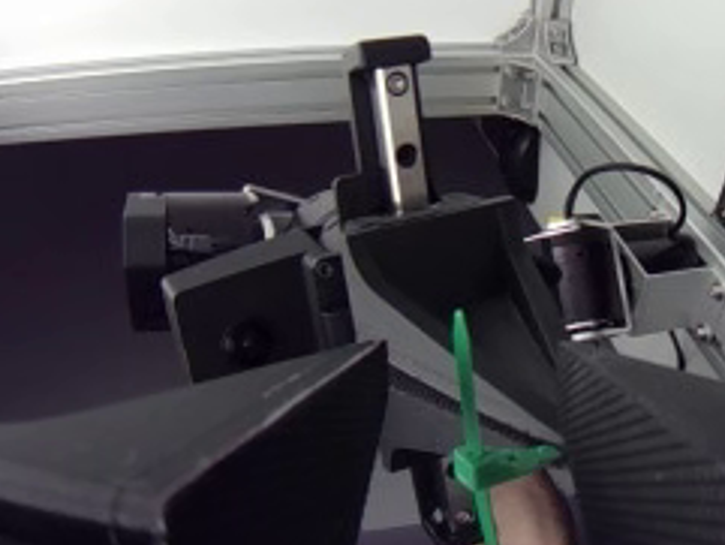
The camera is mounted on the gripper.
- Looking at this photo, is the surface at (594, 76) farther from the camera than the surface at (669, 158)?
1: No
2: Yes
- 2: Yes
- Need to know if the surface at (434, 275) is further from the camera than the surface at (136, 55).
1: Yes
2: No
- 2: No
- How much farther into the scene does the surface at (61, 70) lie than the surface at (212, 323)?
1: 0.221 m
2: 0.147 m
3: 0.502 m
4: 0.333 m
- 3: 0.502 m
- Is the surface at (257, 19) in excess of 0.3 m from the lens?
1: No
2: Yes
- 2: Yes
- Estimate, in the real 3D scene, the distance from the surface at (434, 275) to the surface at (257, 19).
1: 1.077 m
2: 0.628 m
3: 1.846 m
- 2: 0.628 m
